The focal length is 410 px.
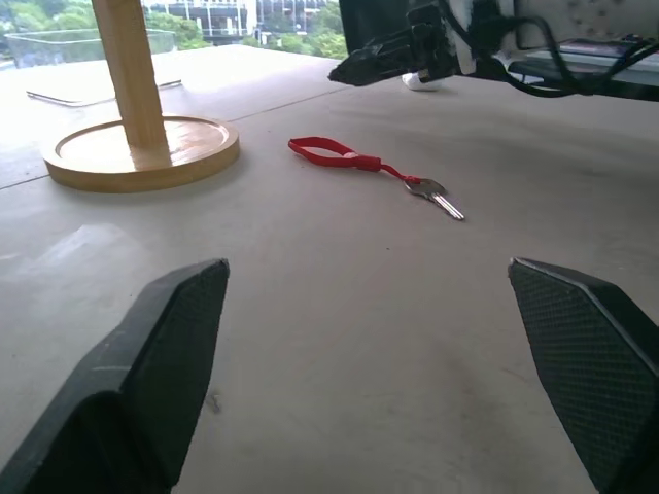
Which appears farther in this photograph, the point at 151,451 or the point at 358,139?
the point at 358,139

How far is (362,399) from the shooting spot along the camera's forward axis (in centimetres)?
13.5

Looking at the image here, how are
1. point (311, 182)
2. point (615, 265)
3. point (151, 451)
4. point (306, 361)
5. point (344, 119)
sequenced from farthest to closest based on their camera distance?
point (344, 119)
point (311, 182)
point (615, 265)
point (306, 361)
point (151, 451)

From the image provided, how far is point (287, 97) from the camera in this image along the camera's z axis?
1.626 ft

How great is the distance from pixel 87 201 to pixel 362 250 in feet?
0.590

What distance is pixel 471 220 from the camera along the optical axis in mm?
237

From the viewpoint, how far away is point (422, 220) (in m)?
0.236

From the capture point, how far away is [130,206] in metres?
0.251

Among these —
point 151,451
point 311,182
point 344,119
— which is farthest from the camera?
point 344,119

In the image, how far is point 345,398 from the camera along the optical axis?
0.135m

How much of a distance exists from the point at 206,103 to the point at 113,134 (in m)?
0.160

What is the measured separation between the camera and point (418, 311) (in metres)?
0.171

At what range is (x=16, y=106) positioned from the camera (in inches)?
17.45

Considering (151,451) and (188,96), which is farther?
(188,96)

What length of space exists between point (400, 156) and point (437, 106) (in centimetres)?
17.9

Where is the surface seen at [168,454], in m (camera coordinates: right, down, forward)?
(-0.027, 0.035, 0.067)

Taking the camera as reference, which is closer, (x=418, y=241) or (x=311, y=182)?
(x=418, y=241)

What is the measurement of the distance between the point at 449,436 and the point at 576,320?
0.067 metres

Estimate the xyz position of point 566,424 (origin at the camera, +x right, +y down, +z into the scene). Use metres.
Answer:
(0.046, 0.035, 0.078)

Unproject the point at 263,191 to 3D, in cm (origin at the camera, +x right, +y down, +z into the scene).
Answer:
(-4.5, -3.7, 27.0)

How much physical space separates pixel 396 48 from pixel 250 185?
17.5 centimetres

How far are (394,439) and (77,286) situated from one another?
153mm

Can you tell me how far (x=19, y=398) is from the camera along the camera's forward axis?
134mm
